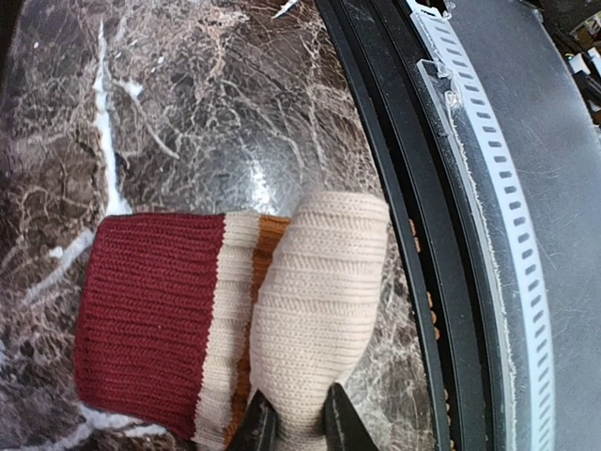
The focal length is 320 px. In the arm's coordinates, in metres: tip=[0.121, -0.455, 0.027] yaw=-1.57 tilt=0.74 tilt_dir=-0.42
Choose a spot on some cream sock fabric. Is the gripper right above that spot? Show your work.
Cream sock fabric: pixel (314, 315)
Spot straight below the gripper: (299, 394)
Offset right in the picture ~ -0.001 m
Offset up in the picture ~ 0.026 m
Picture right, in the arm's axes = (cos(yaw), sin(yaw)) = (cos(-1.57), sin(-1.57)) = (0.001, -1.000)
Picture up, in the arm's axes = (-sin(yaw), cos(yaw)) = (1.000, 0.001)
Move = offset right * picture right + offset up * picture up = -0.001 * (0.001, -1.000) + 0.026 * (1.000, 0.001) = (0.026, 0.001) m
Goal = tip + move = (0.121, -0.455) + (0.026, 0.001) = (0.147, -0.454) m
Distance to move = sqrt(0.026**2 + 0.001**2) = 0.026 m
Lined up (within 0.02 m)? 0.026 >= 0.02, so no
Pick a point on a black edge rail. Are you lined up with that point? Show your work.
Black edge rail: pixel (395, 121)
Spot straight below the gripper: (299, 394)
Offset right in the picture ~ 0.063 m
Offset up in the picture ~ 0.118 m
Picture right, in the arm's axes = (cos(yaw), sin(yaw)) = (cos(-1.57), sin(-1.57)) = (0.001, -1.000)
Picture up, in the arm's axes = (-sin(yaw), cos(yaw)) = (1.000, 0.001)
Move = offset right * picture right + offset up * picture up = 0.063 * (0.001, -1.000) + 0.118 * (1.000, 0.001) = (0.118, -0.063) m
Goal = tip + move = (0.121, -0.455) + (0.118, -0.063) = (0.239, -0.518) m
Distance to move = sqrt(0.118**2 + (-0.063)**2) = 0.134 m
Lined up (within 0.02 m)? 0.134 >= 0.02, so no
